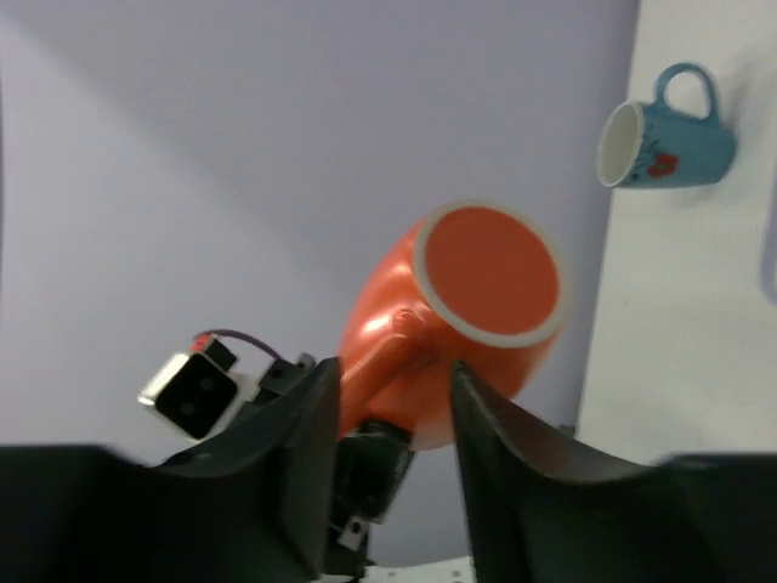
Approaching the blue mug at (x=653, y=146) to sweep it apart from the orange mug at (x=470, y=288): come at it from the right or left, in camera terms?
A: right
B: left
B
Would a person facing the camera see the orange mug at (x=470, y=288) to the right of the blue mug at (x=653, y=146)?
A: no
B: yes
B
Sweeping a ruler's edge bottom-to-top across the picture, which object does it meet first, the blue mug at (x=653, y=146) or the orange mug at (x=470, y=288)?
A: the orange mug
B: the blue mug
A
